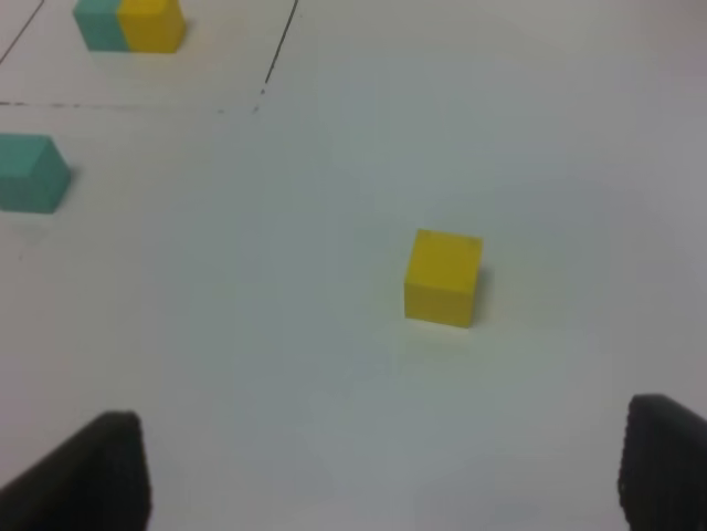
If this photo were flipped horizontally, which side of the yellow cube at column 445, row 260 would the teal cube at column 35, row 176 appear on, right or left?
right
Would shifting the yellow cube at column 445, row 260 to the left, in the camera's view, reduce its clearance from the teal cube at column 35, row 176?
yes
